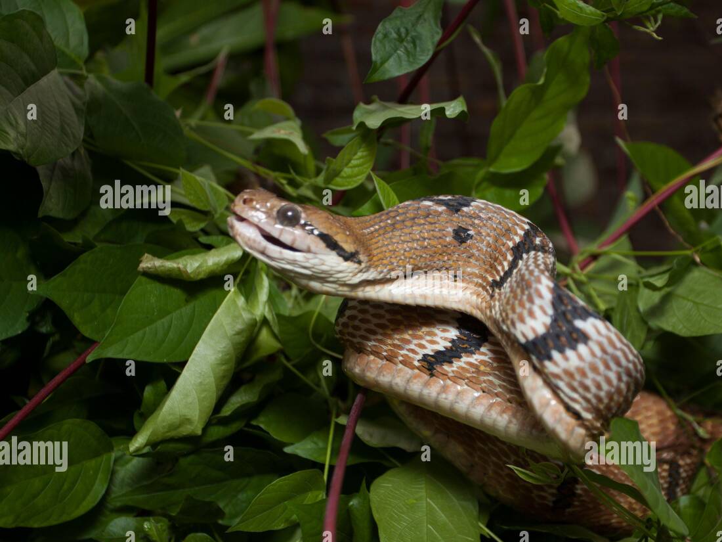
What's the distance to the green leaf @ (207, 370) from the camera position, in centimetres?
About 18.8 cm
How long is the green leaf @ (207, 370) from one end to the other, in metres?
About 0.043 m
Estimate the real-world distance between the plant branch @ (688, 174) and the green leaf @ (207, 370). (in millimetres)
About 120 mm
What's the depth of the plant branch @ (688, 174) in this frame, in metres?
About 0.227 m
